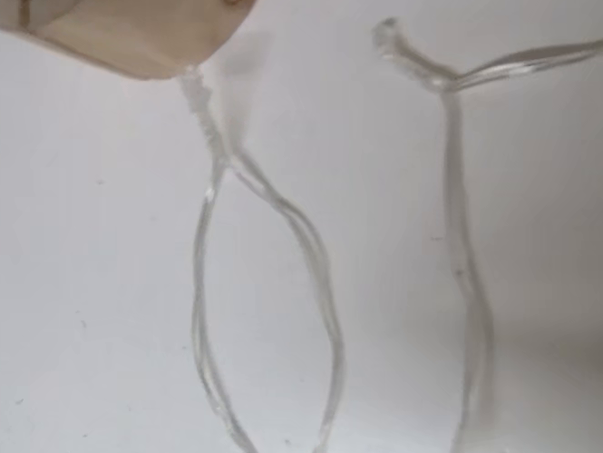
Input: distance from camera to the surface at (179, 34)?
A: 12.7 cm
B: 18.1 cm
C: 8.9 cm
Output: B
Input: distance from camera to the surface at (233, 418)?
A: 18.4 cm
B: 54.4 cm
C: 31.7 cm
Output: A
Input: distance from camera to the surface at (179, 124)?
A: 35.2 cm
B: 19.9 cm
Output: B
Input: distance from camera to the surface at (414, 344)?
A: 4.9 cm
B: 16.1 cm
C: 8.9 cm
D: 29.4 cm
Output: B
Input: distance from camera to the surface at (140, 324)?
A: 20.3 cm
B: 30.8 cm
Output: A
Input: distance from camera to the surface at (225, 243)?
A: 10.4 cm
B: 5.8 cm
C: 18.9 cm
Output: C
